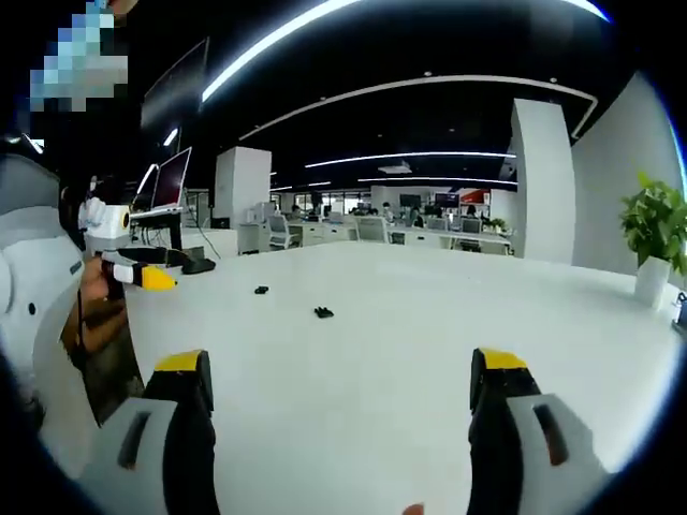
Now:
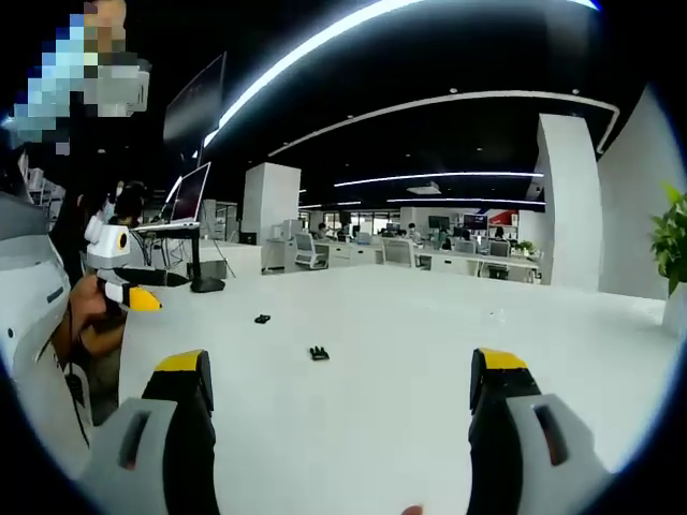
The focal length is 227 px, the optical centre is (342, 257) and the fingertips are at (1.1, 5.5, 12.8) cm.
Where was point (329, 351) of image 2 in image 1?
[332, 310]
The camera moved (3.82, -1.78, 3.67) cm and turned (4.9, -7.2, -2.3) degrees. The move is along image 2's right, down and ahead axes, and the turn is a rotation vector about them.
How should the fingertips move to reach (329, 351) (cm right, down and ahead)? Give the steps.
Same point in image 1: (332, 310)
Lens distortion: small
With the camera's turn undone = (332, 310) rotated by (-4.9, 7.2, 2.3) degrees = (358, 331)
Disparity in x = 358 - 329 = 29 px
Pixels from centre = 358 - 342 = 16 px
Depth = (focal length × move right - pixels from centre × move ahead) / disparity = (227 × 3.82 - 16 × 3.67) / 29 = (867.14 - 58.72) / 29 = 808.42 / 29 = 27.9 cm
Right of the camera ≈ -1.7 cm
Down from the camera ≈ 12.4 cm
Offset = (right, down, depth) - fingertips = (-1.7, 12.4, 27.9) - (1.1, 5.5, 12.8) = (-2.8, 6.9, 15.1) cm
Would the fingertips close on that exact spot? no
